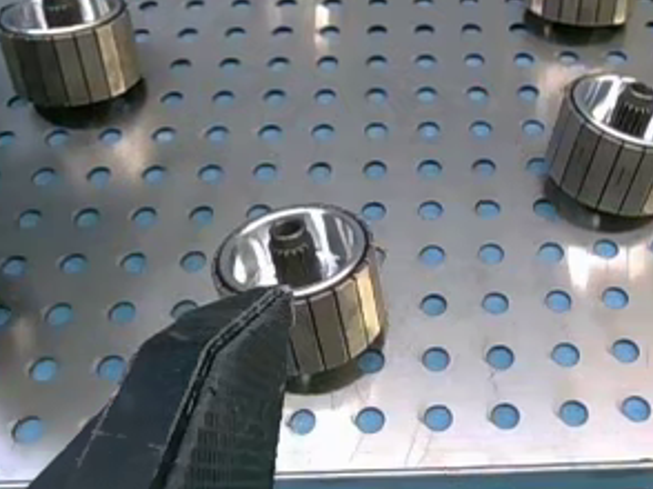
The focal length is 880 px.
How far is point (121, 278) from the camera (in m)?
0.217
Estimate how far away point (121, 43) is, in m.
0.246
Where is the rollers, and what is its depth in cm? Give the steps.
Position in the image: (623, 143)
Edge pixels: (600, 211), (641, 80)
Size in pixels = √((641 - 600)² + (211 - 80)²) = 137 px
Physical size ≈ 3.5 cm
Distance = focal length × physical size / size in pixels = 880 × 3.5 / 137 = 22.5 cm
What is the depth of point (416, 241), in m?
0.226
